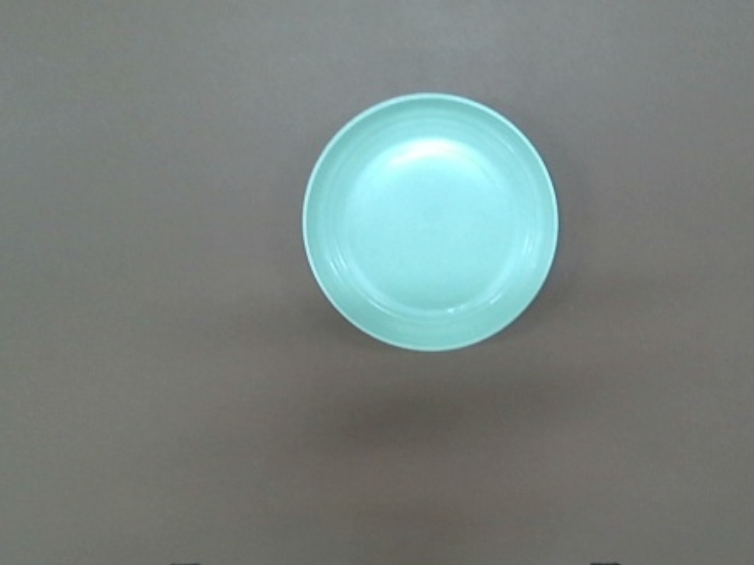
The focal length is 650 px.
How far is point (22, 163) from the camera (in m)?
0.514
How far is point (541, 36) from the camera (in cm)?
49.2
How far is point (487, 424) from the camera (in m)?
0.573
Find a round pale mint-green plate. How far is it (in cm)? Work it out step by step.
Location: (428, 205)
Edge pixels: (430, 95), (430, 350)
Span in pixels = 350 - 95 = 255 px
Actual span ≈ 19.7 cm
Distance = focal length · actual span / span in pixels = 650 · 19.7 / 255 = 50.2 cm
